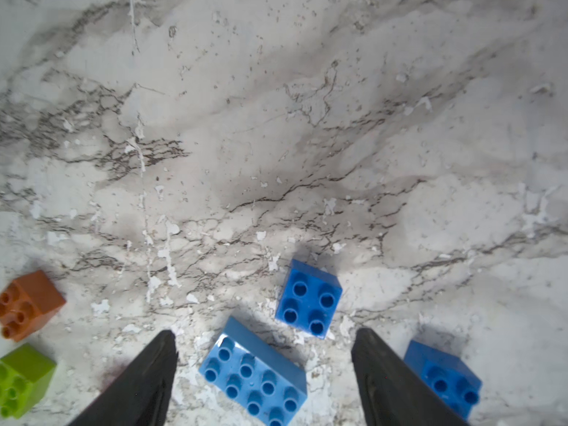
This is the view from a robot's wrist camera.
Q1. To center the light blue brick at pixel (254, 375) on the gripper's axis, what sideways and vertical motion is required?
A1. Left by 0.4 cm / down by 6.7 cm

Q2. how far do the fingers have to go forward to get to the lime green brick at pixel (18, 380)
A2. 4.1 cm

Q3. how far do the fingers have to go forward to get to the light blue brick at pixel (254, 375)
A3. 2.9 cm

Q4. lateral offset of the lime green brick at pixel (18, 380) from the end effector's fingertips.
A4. Left by 17.2 cm

